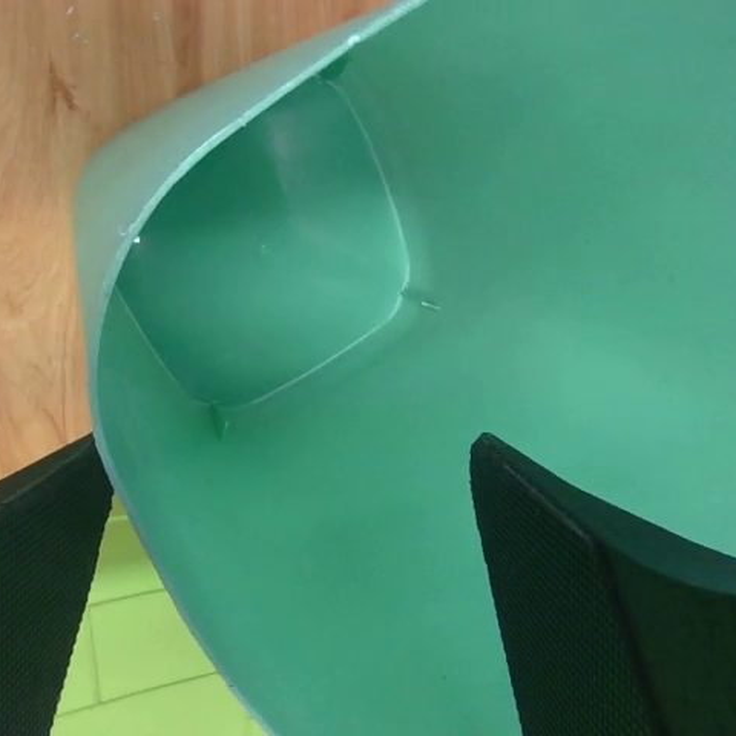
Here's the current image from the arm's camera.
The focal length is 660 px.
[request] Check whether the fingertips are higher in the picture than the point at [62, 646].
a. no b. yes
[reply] b
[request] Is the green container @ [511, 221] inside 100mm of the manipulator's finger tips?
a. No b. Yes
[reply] a
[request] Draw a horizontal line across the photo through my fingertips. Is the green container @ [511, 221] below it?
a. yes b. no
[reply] b
